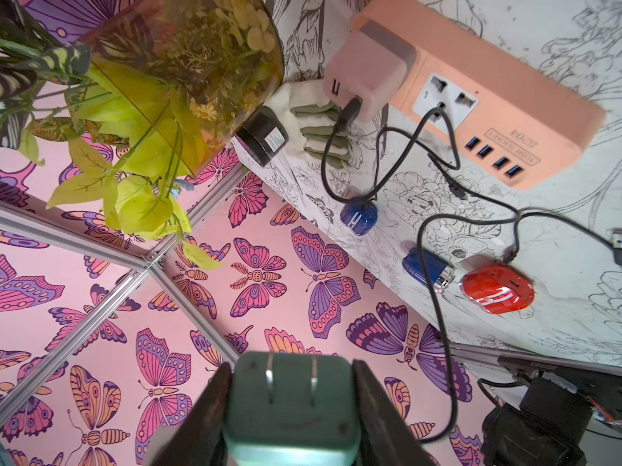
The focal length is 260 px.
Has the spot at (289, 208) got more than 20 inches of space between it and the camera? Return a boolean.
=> True
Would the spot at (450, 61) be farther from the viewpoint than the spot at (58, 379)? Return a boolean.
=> False
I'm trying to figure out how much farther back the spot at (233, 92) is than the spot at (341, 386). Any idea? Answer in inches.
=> Around 7.9 inches.
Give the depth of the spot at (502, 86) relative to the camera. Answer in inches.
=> Around 6.2 inches.
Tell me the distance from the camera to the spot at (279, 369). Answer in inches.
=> Around 3.1 inches.
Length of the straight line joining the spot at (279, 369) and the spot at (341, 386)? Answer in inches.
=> Around 0.7 inches.
